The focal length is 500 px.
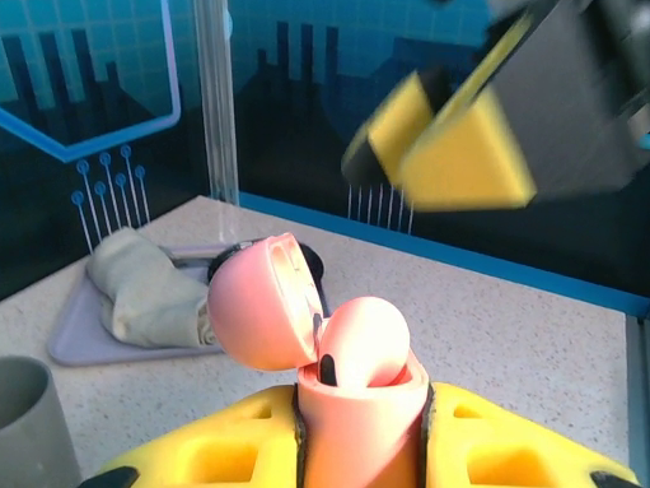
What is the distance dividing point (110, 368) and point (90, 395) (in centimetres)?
3.7

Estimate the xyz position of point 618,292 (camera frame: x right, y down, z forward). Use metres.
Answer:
(0.420, 0.069, 0.680)

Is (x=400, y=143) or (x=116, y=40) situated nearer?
(x=400, y=143)

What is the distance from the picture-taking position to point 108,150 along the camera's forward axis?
2.348ft

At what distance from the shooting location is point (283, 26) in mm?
759

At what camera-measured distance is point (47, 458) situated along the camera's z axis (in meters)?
0.363

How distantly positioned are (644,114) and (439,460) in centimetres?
14.4

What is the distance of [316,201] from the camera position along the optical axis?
2.880 feet

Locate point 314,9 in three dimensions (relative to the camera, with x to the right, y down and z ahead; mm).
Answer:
(-14, -345, 723)

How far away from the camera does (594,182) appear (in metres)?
0.145

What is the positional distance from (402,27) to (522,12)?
536 mm

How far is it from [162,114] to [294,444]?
789 millimetres

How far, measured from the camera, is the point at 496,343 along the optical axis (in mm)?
570

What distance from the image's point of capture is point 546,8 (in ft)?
0.464

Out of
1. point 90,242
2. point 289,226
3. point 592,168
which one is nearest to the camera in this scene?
point 592,168

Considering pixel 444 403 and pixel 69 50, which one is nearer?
pixel 444 403

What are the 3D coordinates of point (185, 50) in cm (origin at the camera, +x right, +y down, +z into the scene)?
(-22.0, -30.5, 78.7)

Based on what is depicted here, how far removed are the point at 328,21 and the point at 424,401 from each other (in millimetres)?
734

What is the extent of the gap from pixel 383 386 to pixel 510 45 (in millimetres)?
116

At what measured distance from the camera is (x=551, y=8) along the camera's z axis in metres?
0.136

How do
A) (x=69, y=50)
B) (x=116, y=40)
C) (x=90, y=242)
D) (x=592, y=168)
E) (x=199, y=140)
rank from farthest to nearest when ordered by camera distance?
1. (x=199, y=140)
2. (x=90, y=242)
3. (x=116, y=40)
4. (x=69, y=50)
5. (x=592, y=168)

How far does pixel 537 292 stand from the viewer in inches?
25.89
